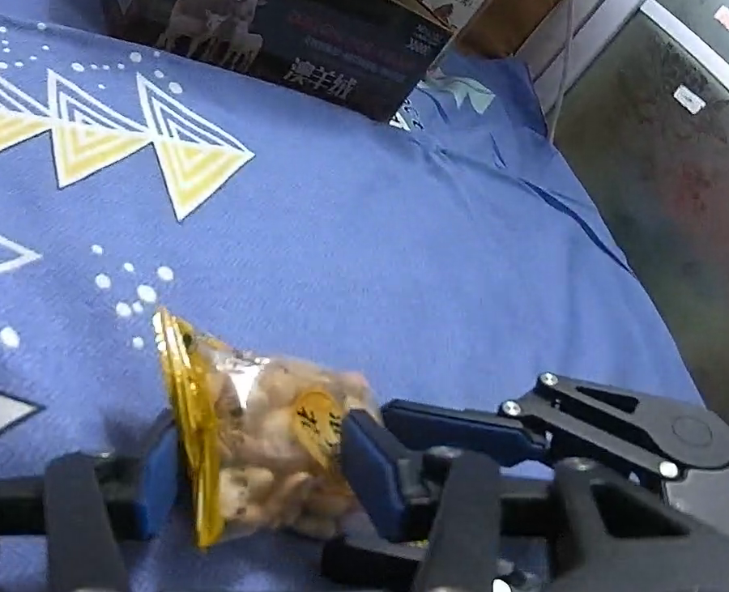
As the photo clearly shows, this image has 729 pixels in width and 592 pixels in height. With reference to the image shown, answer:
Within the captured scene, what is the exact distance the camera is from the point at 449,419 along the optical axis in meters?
0.204

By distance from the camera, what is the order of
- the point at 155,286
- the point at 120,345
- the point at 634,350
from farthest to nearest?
the point at 634,350 > the point at 155,286 > the point at 120,345

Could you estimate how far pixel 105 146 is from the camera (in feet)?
0.719

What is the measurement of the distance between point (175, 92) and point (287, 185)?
7.3 centimetres

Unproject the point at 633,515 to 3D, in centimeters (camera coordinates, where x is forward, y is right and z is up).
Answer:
(8.6, 4.4, -3.5)

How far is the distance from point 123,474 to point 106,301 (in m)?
0.088

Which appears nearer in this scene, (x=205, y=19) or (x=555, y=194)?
(x=205, y=19)

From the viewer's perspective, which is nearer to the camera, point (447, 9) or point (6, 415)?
point (6, 415)

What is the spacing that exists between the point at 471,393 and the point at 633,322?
0.288 m

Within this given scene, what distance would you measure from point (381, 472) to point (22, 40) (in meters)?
0.242

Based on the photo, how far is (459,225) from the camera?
1.219ft

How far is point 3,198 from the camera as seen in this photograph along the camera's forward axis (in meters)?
0.169

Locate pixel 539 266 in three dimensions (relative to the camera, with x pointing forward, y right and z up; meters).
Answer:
(0.414, 0.124, 0.020)

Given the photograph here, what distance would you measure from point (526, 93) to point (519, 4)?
4.58 inches

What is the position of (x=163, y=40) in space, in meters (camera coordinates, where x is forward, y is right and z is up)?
(0.289, -0.104, 0.137)

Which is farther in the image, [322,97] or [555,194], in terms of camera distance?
[555,194]

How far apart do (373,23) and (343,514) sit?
0.288 metres

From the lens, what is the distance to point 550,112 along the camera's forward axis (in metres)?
0.736

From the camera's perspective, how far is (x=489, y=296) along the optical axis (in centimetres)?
33.9

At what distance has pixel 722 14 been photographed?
58.0cm

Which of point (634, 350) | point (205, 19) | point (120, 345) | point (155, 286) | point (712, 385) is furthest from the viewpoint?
point (712, 385)

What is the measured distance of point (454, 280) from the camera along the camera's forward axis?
32.2 centimetres

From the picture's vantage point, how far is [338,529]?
0.160m
